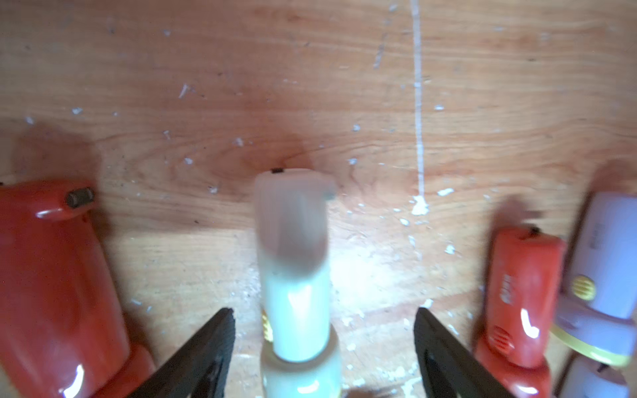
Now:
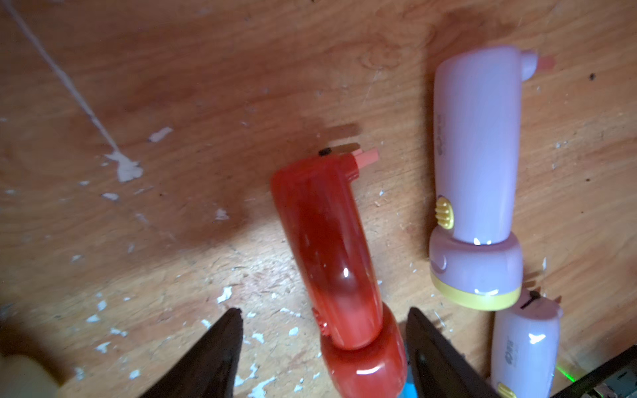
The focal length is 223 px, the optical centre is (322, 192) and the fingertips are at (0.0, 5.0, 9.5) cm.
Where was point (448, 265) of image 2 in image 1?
[582, 324]
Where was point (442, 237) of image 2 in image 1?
[573, 303]
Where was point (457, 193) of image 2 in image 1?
[599, 277]
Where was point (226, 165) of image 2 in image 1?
[467, 219]
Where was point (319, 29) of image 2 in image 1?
[545, 153]
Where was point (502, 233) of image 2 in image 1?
[627, 312]
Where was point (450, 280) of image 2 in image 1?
[581, 335]
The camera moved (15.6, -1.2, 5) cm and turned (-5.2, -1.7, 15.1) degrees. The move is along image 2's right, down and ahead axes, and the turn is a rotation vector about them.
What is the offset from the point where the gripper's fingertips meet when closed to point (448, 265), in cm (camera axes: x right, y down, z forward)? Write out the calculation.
Same point in image 1: (582, 324)
Lens distortion: small
Without the rotation = (582, 324) rotated by (5.2, 1.7, -15.1) degrees = (612, 231)
Shift in x = 612 - 448 = 164 px
Pixels from centre = 612 - 322 = 290 px
Depth = (focal length * move right - pixels from centre * move ahead) / shift = (223 * 15.6 - 290 * 5) / 164 = (3478.8 - 1450) / 164 = 2028.8 / 164 = 12.4 cm
Right of the camera ≈ 7.0 cm
Down from the camera ≈ 3.8 cm
Offset = (right, down, depth) - fingertips = (7.0, 3.8, 12.4) - (0.0, 5.0, 9.5) = (7.0, -1.2, 2.9) cm
Would the fingertips close on that exact spot? no
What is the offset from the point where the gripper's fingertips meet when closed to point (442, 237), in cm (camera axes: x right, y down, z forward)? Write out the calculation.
Same point in image 1: (573, 303)
Lens distortion: small
Without the rotation = (573, 303) rotated by (5.2, 1.7, -15.1) degrees = (599, 213)
Shift in x = 599 - 442 = 157 px
Pixels from centre = 599 - 322 = 277 px
Depth = (focal length * move right - pixels from centre * move ahead) / shift = (223 * 15.6 - 277 * 5) / 157 = (3478.8 - 1385) / 157 = 2093.8 / 157 = 13.3 cm
Right of the camera = (x - centre x) * depth / focal length = (442 - 322) * 13.3 / 223 = 7.2 cm
Down from the camera = (y - centre y) * depth / focal length = (237 - 192) * 13.3 / 223 = 2.7 cm
Offset = (right, down, depth) - fingertips = (7.2, 2.7, 13.3) - (0.0, 5.0, 9.5) = (7.2, -2.3, 3.8) cm
Would the fingertips close on that exact spot? no
